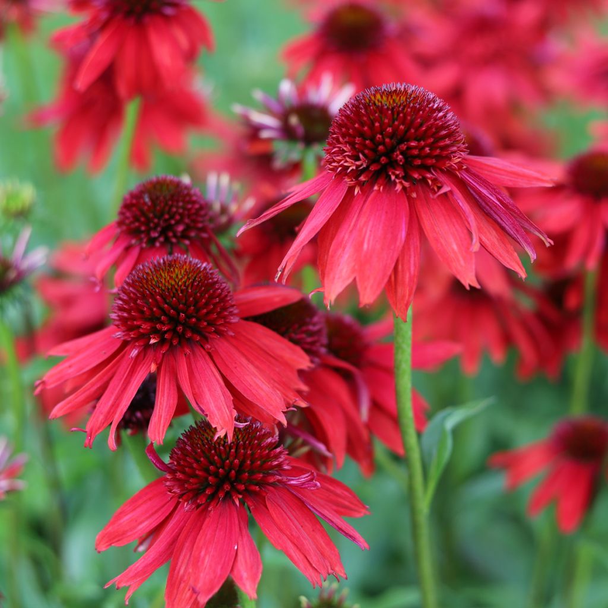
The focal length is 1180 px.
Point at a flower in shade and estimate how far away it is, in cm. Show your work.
Position in the image: (404, 198)
Edge pixels: (241, 230), (550, 183)
Size in pixels = sqrt((550 - 241)^2 + (230 - 183)^2) = 313 px
Actual size ≈ 8.2 cm
Depth = focal length * actual size / size in pixels = 1180 * 8.2 / 313 = 30.9 cm
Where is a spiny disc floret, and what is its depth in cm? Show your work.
Position in the image: (395, 137)
Edge pixels: (328, 143), (461, 132)
Size in pixels = sqrt((461 - 328)^2 + (143 - 132)^2) = 133 px
Actual size ≈ 3.6 cm
Depth = focal length * actual size / size in pixels = 1180 * 3.6 / 133 = 31.9 cm
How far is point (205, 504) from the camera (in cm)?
30.6
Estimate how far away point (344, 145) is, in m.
0.32
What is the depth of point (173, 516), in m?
0.31
